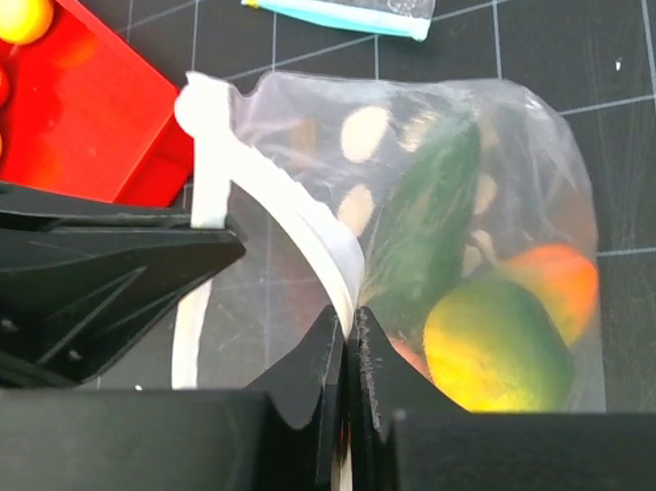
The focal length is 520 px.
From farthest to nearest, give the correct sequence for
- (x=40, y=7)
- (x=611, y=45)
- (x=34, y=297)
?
(x=40, y=7)
(x=611, y=45)
(x=34, y=297)

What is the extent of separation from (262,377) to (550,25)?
39.8cm

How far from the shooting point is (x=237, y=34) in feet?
1.777

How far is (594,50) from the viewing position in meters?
0.369

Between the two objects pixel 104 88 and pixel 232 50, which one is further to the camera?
pixel 104 88

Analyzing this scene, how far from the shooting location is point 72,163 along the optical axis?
2.025 ft

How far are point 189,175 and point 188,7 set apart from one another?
0.661 ft

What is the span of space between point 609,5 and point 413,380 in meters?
0.395

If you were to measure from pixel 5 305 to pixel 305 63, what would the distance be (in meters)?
0.389

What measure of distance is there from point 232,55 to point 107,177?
195 millimetres

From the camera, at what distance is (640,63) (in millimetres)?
353

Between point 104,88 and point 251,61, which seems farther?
point 104,88

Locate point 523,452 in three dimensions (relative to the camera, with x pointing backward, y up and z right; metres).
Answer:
(-0.031, -0.013, 0.012)

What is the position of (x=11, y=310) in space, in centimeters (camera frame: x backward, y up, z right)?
(-16.3, -2.0, -9.8)

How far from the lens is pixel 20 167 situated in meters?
0.664

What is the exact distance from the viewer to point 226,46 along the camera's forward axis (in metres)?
0.545

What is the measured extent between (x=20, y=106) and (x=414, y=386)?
757 mm

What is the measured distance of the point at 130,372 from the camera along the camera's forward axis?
52.0 centimetres

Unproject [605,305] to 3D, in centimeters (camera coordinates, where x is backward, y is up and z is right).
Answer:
(-33.3, -4.0, 18.6)

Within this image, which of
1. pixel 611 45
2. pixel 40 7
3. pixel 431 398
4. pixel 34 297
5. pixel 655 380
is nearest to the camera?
pixel 431 398

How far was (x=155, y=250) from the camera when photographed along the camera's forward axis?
0.586 ft

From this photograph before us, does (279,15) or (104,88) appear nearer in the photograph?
(279,15)

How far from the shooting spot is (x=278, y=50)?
51.1 centimetres
